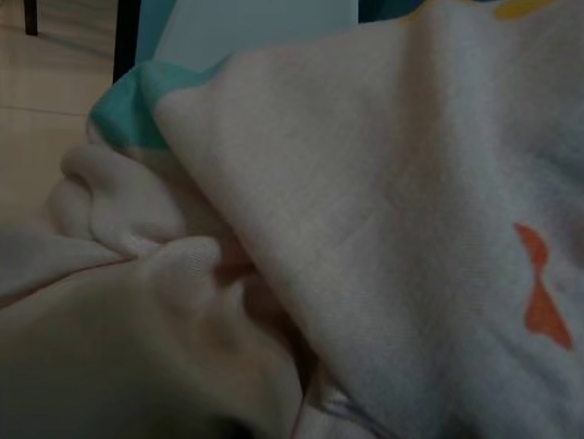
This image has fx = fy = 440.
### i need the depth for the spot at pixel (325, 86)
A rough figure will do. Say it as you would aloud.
eighty millimetres

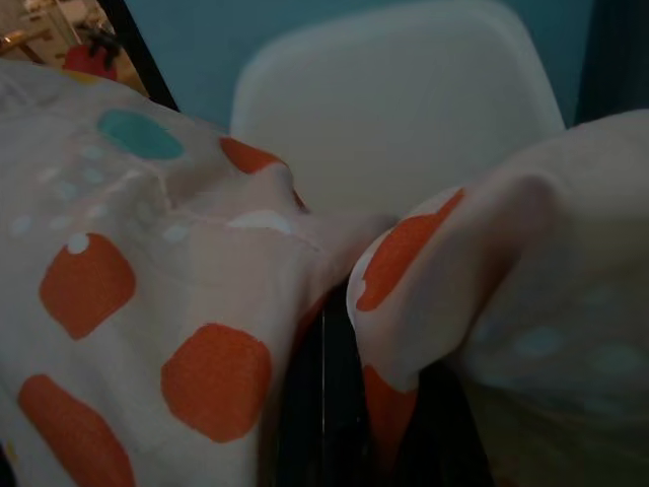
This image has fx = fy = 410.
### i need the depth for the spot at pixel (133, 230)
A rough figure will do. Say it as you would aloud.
ninety-three millimetres

